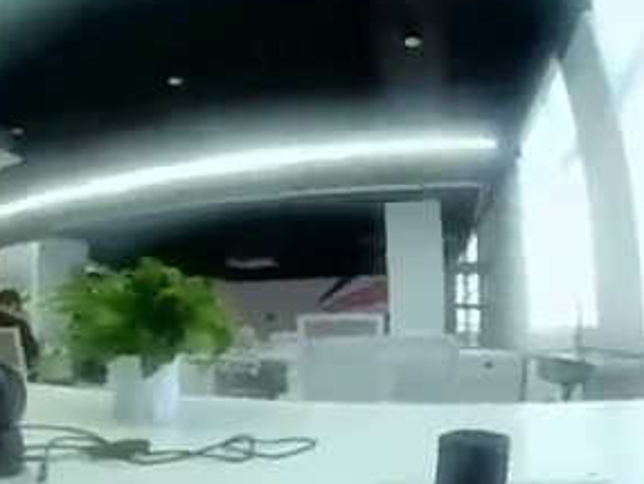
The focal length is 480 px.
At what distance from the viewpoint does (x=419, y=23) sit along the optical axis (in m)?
2.539

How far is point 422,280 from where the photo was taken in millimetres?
4869

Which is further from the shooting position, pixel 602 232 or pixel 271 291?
pixel 271 291

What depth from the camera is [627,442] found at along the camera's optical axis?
56.9cm

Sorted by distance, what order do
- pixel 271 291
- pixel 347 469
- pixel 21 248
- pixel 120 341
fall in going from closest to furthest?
1. pixel 347 469
2. pixel 120 341
3. pixel 21 248
4. pixel 271 291

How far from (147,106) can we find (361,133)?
5.355 ft

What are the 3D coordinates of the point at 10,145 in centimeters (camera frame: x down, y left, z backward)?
(-84.4, 230.1, -303.1)

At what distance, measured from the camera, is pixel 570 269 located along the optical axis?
9.229 ft

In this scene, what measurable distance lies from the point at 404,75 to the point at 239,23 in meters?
1.147

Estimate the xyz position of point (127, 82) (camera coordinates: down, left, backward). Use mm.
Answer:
(-1078, 1192, -2785)

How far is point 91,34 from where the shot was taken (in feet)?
7.480

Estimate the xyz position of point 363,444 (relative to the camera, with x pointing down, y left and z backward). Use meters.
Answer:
(0.301, -0.071, -0.674)

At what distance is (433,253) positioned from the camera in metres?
4.916

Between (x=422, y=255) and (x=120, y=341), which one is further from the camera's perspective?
(x=422, y=255)

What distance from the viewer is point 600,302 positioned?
7.798 feet

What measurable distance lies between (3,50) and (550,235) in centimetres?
373.1

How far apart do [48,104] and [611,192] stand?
349.3cm

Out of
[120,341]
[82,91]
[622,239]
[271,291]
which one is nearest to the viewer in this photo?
[120,341]

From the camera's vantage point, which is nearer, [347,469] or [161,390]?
[347,469]

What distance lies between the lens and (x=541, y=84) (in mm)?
3099

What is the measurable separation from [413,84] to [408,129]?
1.988ft

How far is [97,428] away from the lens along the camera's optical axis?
27.50 inches

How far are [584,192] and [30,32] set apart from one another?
10.761 feet
